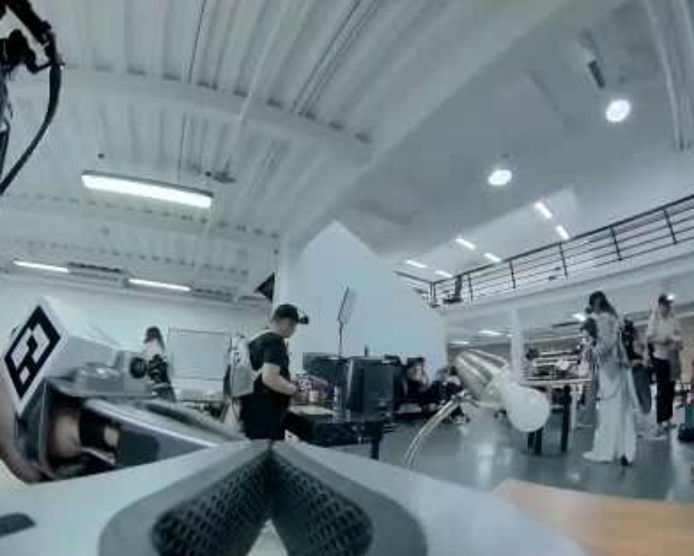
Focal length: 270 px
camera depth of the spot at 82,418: 9.0 centimetres
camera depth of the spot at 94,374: 11.2 centimetres
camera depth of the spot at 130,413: 10.2 centimetres
